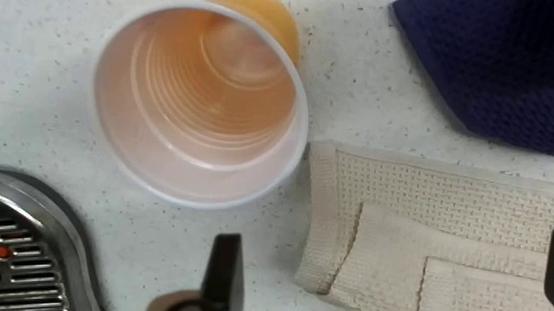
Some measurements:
How much more remote from the camera is the spot at <35, 140> than the upright orange cup at <197, 104>?
Options: 83 millimeters | 136 millimeters
=> 83 millimeters
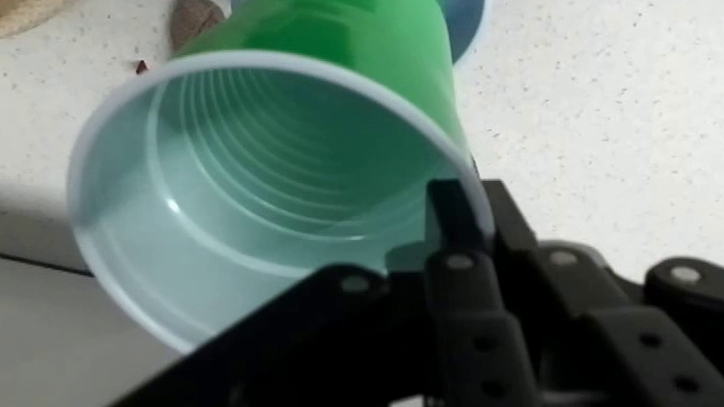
How much more remote from the camera is the spot at <167, 18> than the spot at <441, 350>?
Options: 171 millimeters | 50 millimeters | 315 millimeters | 93 millimeters
=> 315 millimeters
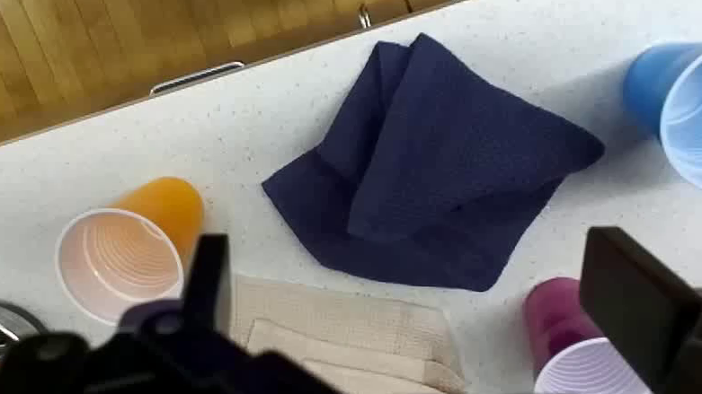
How much more remote from the camera is the folded beige cloth at <350, 326> than the dark blue cloth at <448, 154>?
Options: 101 millimeters | 57 millimeters
=> 101 millimeters
